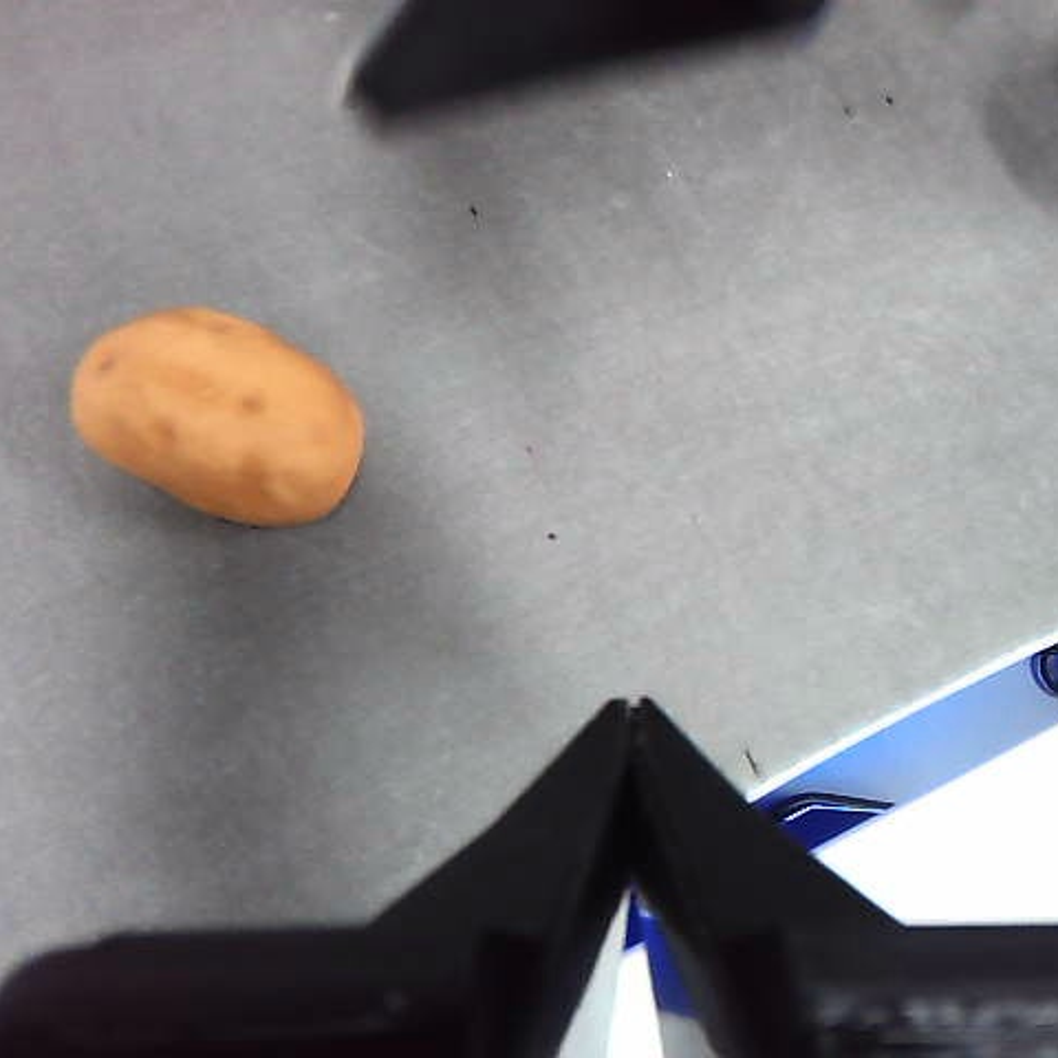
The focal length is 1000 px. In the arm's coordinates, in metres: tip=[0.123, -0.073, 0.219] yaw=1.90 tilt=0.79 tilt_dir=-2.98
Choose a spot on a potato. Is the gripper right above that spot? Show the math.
Potato: at (219, 417)
Where the gripper would land: (521, 901)
Offset right in the picture ≈ -0.103 m
Offset up in the picture ≈ 0.135 m
Picture right, in the arm's axes = (cos(yaw), sin(yaw)) = (cos(1.90), sin(1.90)) = (-0.323, 0.946)
Picture up, in the arm's axes = (-sin(yaw), cos(yaw)) = (-0.946, -0.323)
Move = offset right × picture right + offset up × picture up = -0.103 × (-0.323, 0.946) + 0.135 × (-0.946, -0.323) = (-0.094, -0.141) m
Target = tip + move = (0.123, -0.073) + (-0.094, -0.141) = (0.029, -0.214) m
Distance to move = √((-0.094)² + (-0.141)²) = 0.169 m
Lined up (within 0.02 m)? 0.169 ≥ 0.02, so no
